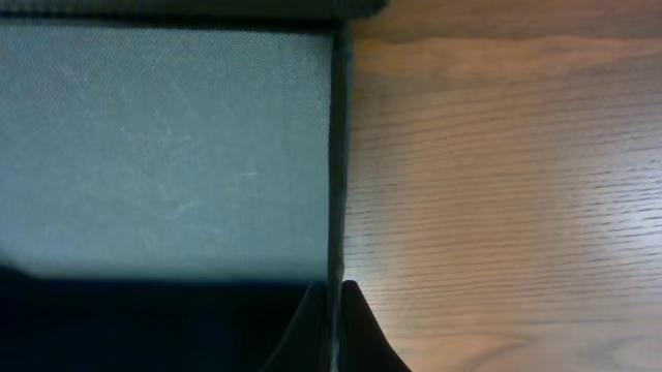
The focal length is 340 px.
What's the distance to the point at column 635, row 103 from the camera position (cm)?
14.9 centimeters

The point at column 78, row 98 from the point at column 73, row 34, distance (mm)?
26 millimeters

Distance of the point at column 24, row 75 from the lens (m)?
0.137 meters

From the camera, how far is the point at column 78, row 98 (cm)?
14.2 centimeters

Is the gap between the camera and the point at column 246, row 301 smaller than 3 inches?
no

